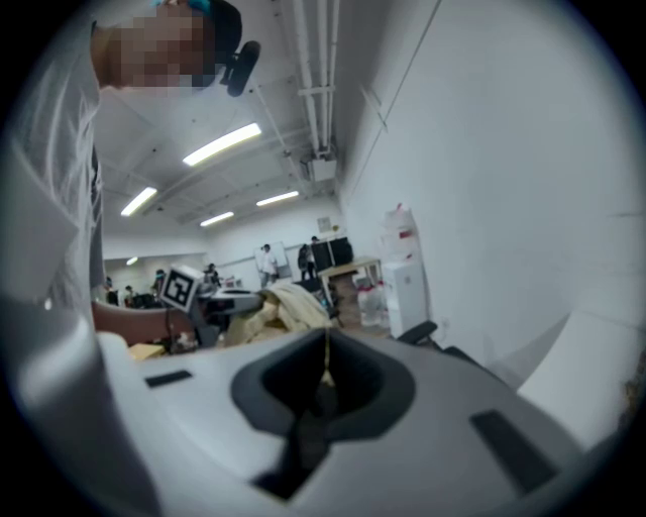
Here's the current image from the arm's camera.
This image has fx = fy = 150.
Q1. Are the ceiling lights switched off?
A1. No, they are on.

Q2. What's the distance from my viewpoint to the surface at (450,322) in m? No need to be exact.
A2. Roughly 0.9 m.

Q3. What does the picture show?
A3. A fisheye view from a gripper shows a white-walled room with ceiling lights, a person in a cap close by on the left, a pile of pale yellowish fabric, and several people in the background.

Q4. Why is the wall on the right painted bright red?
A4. The wall on the right isn't red; it is white.

